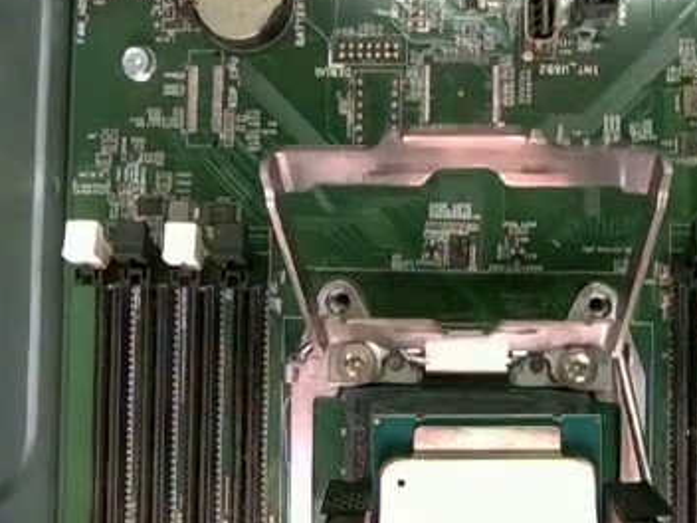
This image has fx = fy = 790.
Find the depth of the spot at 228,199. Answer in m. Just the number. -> 0.177
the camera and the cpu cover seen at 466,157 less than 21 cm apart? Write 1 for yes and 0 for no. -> 1
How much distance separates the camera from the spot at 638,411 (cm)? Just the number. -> 16.3
